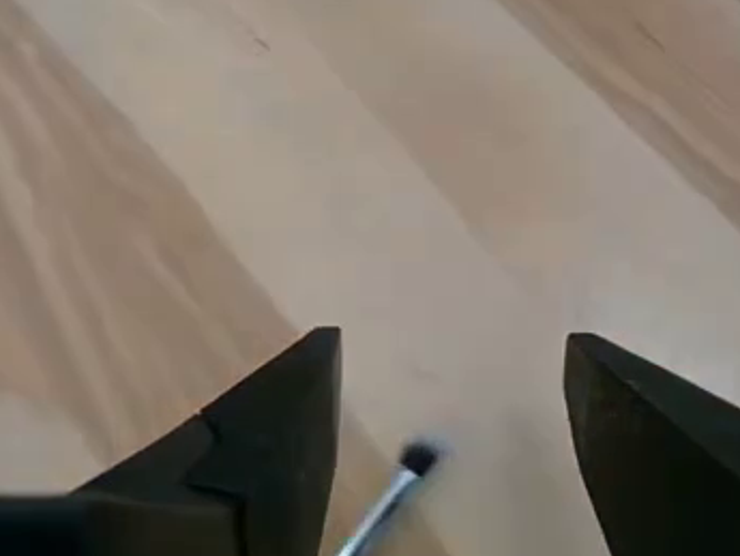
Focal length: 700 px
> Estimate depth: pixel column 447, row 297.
0.147 metres
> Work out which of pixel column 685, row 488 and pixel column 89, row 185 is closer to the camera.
pixel column 685, row 488
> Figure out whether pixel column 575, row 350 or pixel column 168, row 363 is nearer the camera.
pixel column 575, row 350
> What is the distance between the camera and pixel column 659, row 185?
0.148 metres
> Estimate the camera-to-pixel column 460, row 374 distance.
0.142 metres
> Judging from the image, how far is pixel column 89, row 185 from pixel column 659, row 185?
0.133 metres
